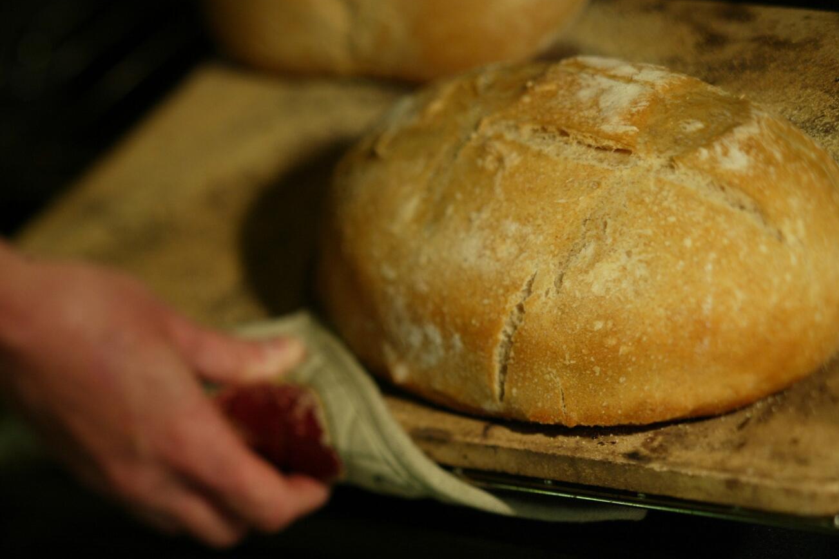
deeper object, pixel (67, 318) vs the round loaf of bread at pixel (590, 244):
pixel (67, 318)
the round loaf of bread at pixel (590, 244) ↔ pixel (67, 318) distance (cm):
25.7
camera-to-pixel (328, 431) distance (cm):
63.5
